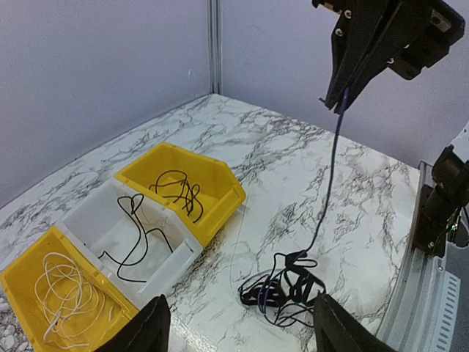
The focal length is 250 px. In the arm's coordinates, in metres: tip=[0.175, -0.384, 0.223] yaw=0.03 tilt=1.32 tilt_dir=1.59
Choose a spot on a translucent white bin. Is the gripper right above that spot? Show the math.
Translucent white bin: pixel (97, 226)
Spot straight below the gripper: below the picture
Error right in the picture ~ -0.224 m
Error up in the picture ~ 0.186 m
Picture right, in the arm's axes = (cos(yaw), sin(yaw)) = (cos(0.03), sin(0.03)) = (1.000, 0.030)
Picture up, in the arm's axes = (-sin(yaw), cos(yaw)) = (-0.030, 1.000)
Move = error right * picture right + error up * picture up = -0.224 * (1.000, 0.030) + 0.186 * (-0.030, 1.000) = (-0.230, 0.179) m
Goal = tip + move = (0.175, -0.384) + (-0.230, 0.179) = (-0.055, -0.205) m
Distance to move = sqrt((-0.230)**2 + 0.179**2) = 0.291 m
Lined up (within 0.02 m)? 0.291 >= 0.02, so no
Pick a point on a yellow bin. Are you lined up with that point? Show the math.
Yellow bin: pixel (157, 175)
Spot straight below the gripper: below the picture
Error right in the picture ~ -0.148 m
Error up in the picture ~ 0.312 m
Picture right, in the arm's axes = (cos(yaw), sin(yaw)) = (cos(0.03), sin(0.03)) = (1.000, 0.030)
Picture up, in the arm's axes = (-sin(yaw), cos(yaw)) = (-0.030, 1.000)
Move = error right * picture right + error up * picture up = -0.148 * (1.000, 0.030) + 0.312 * (-0.030, 1.000) = (-0.157, 0.308) m
Goal = tip + move = (0.175, -0.384) + (-0.157, 0.308) = (0.018, -0.076) m
Distance to move = sqrt((-0.157)**2 + 0.308**2) = 0.346 m
Lined up (within 0.02 m)? 0.346 >= 0.02, so no
